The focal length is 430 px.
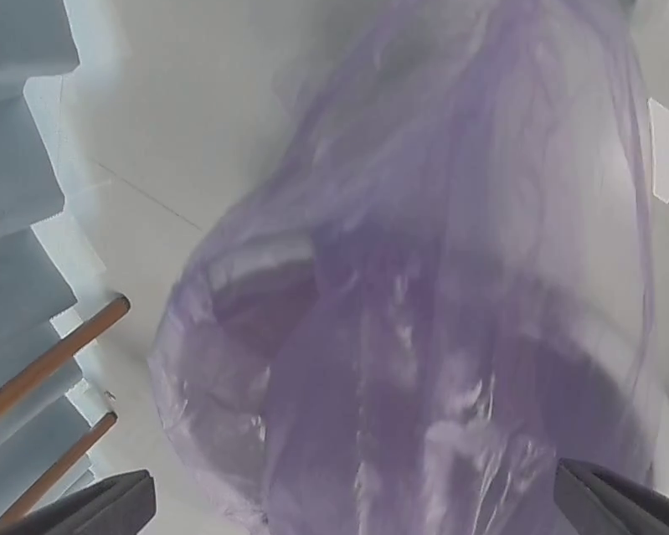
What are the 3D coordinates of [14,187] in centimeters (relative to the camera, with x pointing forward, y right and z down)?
(43.6, -37.2, -9.3)

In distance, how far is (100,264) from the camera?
1.899ft

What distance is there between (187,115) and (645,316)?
46.2 cm

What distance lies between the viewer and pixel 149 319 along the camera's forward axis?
59.5 cm

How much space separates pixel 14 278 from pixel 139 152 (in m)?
0.260

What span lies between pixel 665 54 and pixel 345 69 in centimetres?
24.1

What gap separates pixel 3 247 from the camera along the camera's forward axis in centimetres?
49.8

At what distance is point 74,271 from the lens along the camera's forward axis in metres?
0.615

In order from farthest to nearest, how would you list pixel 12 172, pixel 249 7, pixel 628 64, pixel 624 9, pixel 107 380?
pixel 107 380, pixel 12 172, pixel 249 7, pixel 628 64, pixel 624 9

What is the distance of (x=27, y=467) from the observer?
0.645m

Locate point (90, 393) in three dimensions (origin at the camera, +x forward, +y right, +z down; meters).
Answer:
(0.778, -0.486, 0.247)

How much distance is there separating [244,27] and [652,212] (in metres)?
0.369

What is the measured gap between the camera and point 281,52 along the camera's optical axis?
0.346 meters

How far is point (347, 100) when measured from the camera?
33.7cm

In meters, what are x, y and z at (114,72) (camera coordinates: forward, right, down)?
(0.420, -0.240, -0.210)

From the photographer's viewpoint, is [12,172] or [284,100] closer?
[284,100]

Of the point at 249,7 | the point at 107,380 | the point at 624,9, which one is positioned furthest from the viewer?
the point at 107,380

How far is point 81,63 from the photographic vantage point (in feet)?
1.413

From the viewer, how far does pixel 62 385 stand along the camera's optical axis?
2.154 feet

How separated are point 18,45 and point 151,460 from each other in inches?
29.81

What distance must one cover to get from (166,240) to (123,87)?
0.595 feet

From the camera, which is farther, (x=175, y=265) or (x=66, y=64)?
(x=175, y=265)
